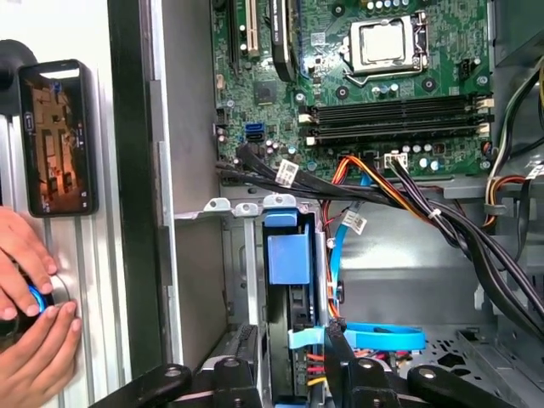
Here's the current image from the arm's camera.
Q: Quick one: depth of the phone at x=59, y=136 (centimetres)? Digits only.
A: 35.9
Q: From the camera, how far is the disk at x=289, y=259 (centimetres)? Digits only.
A: 17.8
Q: Find the difference in distance from the camera, the point at x=446, y=111 versus the point at x=116, y=49. [centimetres] Digits only.
A: 11.5
